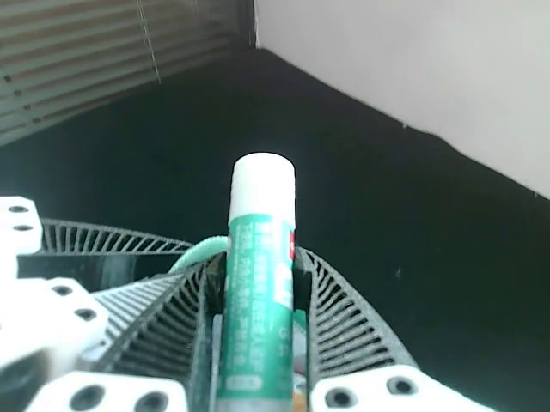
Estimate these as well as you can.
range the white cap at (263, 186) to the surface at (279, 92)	566 millimeters.
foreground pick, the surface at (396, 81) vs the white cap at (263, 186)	The white cap at (263, 186).
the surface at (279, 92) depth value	667 millimeters.
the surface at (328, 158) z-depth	537 millimeters.
